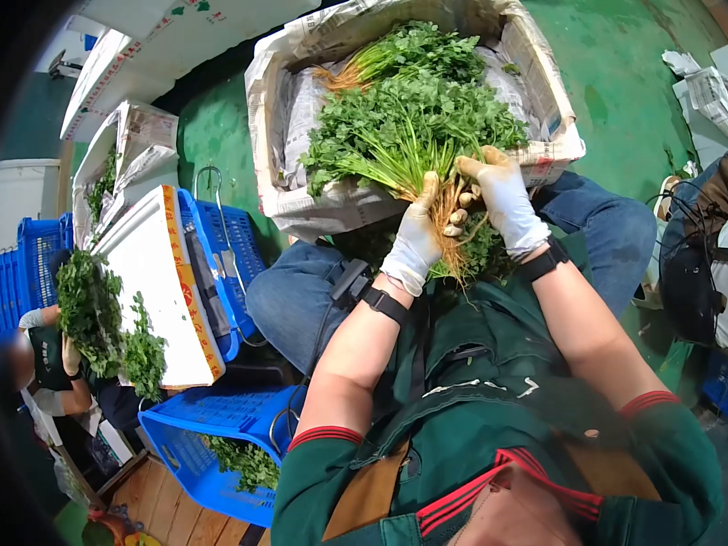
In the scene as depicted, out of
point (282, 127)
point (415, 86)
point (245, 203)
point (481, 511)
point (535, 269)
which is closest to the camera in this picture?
point (481, 511)

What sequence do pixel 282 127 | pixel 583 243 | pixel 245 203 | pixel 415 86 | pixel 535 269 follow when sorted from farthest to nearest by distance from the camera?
pixel 245 203 → pixel 282 127 → pixel 415 86 → pixel 583 243 → pixel 535 269

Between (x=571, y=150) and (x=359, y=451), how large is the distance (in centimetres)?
53.4

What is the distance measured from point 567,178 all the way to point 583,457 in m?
0.610

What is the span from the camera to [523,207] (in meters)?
0.266

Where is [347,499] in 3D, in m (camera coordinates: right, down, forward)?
(-0.019, 0.159, 0.151)

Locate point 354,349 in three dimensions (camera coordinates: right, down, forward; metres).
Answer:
(-0.013, 0.091, 0.329)

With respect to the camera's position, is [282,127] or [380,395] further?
[282,127]

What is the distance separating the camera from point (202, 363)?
52.8 centimetres

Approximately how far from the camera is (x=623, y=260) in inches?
10.47

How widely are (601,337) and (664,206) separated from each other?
31.49 inches

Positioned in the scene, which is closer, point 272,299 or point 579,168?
point 272,299

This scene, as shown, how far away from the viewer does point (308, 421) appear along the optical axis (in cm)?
25.5

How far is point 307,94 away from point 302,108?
4.2cm

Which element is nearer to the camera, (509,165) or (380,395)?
(509,165)

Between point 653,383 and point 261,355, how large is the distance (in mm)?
941

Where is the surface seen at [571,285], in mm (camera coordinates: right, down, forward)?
(225, 12, 245)

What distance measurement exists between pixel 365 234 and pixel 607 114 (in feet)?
2.907

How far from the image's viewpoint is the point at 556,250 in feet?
0.840

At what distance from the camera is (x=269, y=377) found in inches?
49.29

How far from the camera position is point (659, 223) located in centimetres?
43.1

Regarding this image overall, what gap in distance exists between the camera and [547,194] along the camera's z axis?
53.4 cm

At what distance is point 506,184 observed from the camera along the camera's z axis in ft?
0.887
